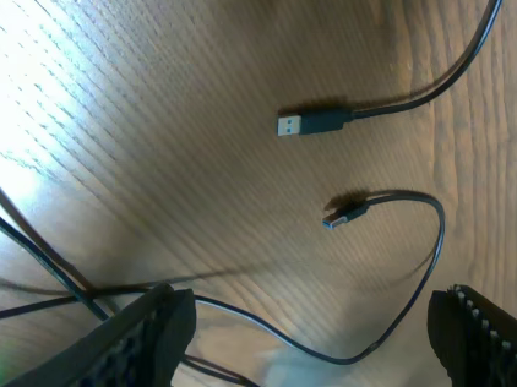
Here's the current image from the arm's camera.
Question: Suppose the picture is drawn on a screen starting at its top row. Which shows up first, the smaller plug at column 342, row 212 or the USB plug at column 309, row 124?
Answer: The USB plug.

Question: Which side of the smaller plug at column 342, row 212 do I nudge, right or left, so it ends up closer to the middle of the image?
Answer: Right.

